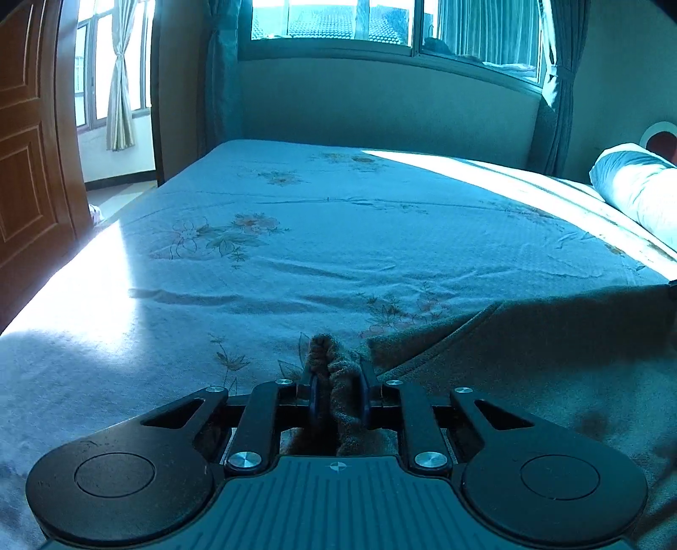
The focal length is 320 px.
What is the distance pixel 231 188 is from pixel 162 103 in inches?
45.94

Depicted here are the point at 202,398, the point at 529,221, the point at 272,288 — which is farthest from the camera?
the point at 529,221

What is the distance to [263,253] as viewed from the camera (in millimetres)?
315

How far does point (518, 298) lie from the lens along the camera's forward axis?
0.906 feet

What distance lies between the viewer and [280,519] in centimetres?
4.5

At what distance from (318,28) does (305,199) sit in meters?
1.414

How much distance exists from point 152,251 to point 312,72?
124.3cm

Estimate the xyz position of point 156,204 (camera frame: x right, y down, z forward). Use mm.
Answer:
(-278, -137, 413)

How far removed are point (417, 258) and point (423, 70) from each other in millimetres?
1335

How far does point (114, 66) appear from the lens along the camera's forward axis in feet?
6.174

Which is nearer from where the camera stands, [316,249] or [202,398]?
[202,398]

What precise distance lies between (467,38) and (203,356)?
222.8 cm

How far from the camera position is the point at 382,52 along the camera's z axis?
44.76 inches

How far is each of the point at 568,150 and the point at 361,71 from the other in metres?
1.164

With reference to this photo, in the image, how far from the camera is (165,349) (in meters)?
0.198

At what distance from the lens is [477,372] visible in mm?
175

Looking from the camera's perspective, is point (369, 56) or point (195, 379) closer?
point (195, 379)

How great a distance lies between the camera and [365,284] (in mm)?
285

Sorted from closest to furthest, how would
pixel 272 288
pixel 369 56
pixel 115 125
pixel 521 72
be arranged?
pixel 272 288
pixel 369 56
pixel 521 72
pixel 115 125

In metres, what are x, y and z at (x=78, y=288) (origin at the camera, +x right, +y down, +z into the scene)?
(-0.259, -0.006, 0.236)

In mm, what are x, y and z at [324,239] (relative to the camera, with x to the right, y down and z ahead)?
(-16, -61, 353)

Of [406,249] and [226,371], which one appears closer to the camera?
[226,371]

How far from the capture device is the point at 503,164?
1408mm
